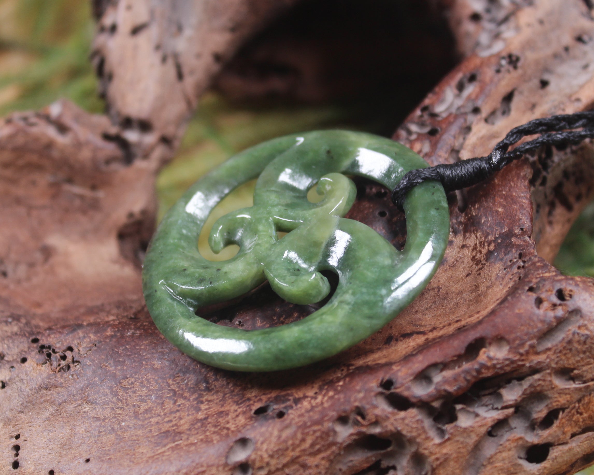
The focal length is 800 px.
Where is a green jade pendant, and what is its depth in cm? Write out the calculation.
Position in the image: (294, 252)
Endpoints: (149, 309), (442, 190)
Size in pixels = √((442 - 149)² + (309 - 190)²) = 316 px
True size ≈ 4.4 cm
Depth = focal length · true size / size in pixels = 800 · 4.4 / 316 = 11.1 cm
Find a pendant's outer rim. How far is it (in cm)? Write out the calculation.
Position in the image: (311, 328)
Endpoints: (149, 309), (449, 218)
Size in pixels = √((449 - 149)² + (309 - 218)²) = 313 px
True size ≈ 4.2 cm
Depth = focal length · true size / size in pixels = 800 · 4.2 / 313 = 10.7 cm
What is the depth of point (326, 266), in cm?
11.0
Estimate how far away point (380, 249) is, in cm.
10.8
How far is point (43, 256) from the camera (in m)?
0.15
